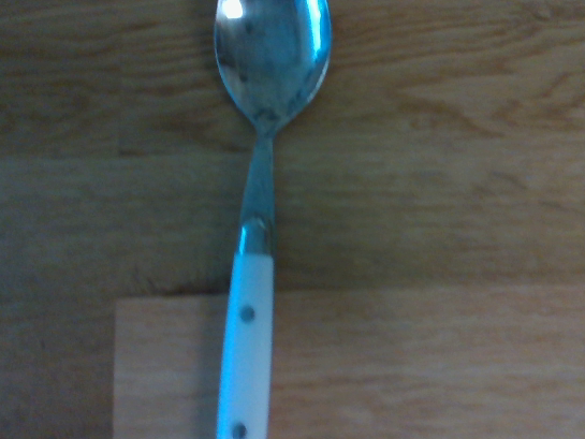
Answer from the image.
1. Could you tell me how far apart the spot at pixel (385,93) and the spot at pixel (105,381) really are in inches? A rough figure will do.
Roughly 6 inches.
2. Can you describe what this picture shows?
A metal spoon with a white riveted handle lies on a wood-grain surface.
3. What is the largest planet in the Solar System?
Jupiter
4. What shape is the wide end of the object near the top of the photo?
Oval
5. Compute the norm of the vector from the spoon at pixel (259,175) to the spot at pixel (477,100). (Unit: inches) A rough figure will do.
Somewhere around 3 inches.
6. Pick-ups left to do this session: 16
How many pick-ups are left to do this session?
There are 16 pick-ups left to do.
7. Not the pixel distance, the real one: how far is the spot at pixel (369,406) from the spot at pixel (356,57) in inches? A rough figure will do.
Somewhere around 5 inches.
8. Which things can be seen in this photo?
A spoon and a wooden surface can be seen.
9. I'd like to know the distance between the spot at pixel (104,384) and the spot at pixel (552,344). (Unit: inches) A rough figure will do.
The distance is about 6 inches.
